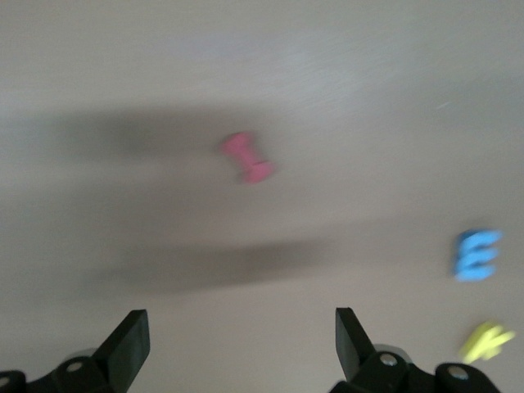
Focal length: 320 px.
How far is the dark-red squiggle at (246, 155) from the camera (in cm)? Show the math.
True size ≈ 3.5 cm
Edge pixels: (231, 135), (263, 179)
Size in the image = √((263 - 231)² + (179 - 135)²) = 54 px
Distance = focal length × true size / size in the image = 320 × 3.5 / 54 = 20.7 cm
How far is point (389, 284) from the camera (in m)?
0.238
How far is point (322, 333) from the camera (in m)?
0.245
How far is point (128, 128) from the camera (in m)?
0.194
